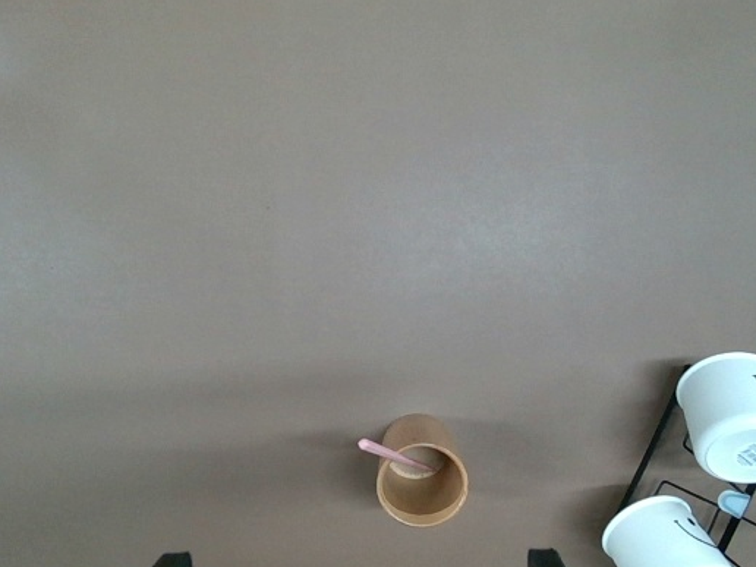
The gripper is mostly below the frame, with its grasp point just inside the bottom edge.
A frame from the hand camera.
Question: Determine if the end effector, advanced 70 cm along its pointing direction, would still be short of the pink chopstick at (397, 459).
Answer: nope

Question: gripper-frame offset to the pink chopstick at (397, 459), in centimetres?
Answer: 1.1 cm to the right, 7.7 cm down, 33.8 cm forward

